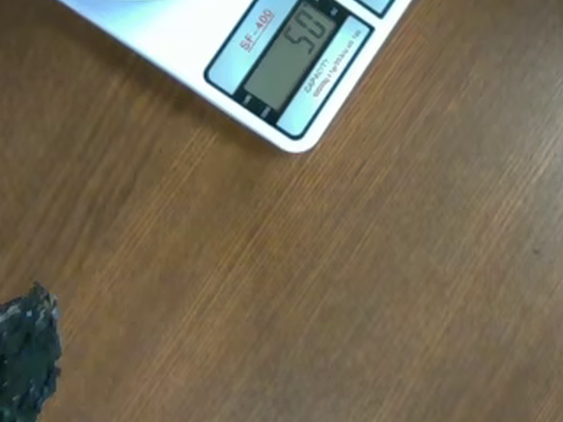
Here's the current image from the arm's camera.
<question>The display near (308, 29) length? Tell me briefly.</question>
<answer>Somewhere around 51 mm.</answer>
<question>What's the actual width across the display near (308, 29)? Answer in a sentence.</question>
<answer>I'd say 20 mm.</answer>
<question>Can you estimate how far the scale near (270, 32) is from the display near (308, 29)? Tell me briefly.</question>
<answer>Roughly 19 mm.</answer>
